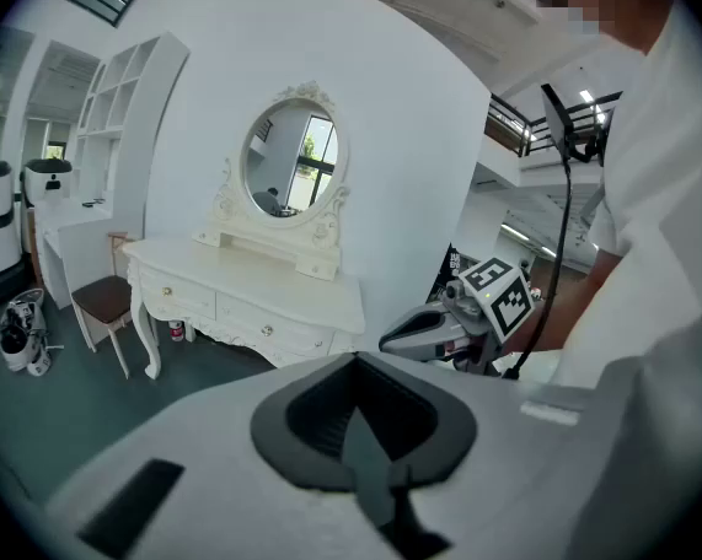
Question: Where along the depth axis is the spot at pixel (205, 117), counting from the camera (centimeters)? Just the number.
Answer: 65.6

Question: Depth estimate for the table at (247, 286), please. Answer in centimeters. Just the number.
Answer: 59.9

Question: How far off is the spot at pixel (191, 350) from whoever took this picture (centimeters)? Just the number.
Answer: 106.4

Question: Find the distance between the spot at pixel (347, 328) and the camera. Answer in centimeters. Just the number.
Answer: 57.8

